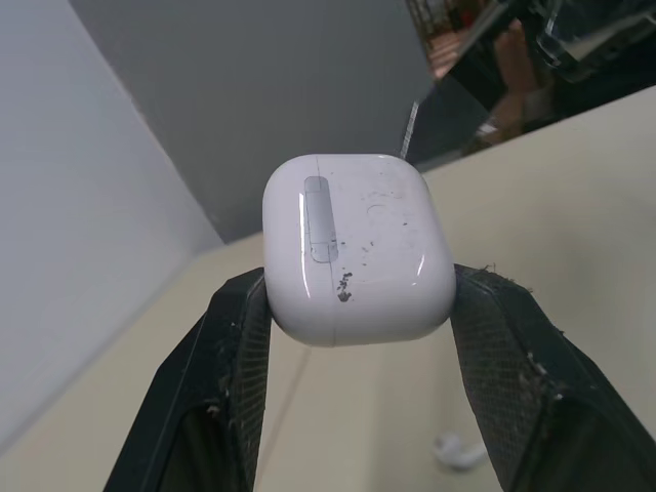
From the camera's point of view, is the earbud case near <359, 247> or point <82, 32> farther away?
point <82, 32>
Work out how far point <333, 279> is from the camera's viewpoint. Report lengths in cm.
8.2 centimeters
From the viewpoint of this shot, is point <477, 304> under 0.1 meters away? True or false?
true
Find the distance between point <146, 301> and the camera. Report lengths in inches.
26.9 inches
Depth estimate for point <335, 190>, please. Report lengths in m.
0.098 meters
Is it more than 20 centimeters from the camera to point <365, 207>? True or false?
false
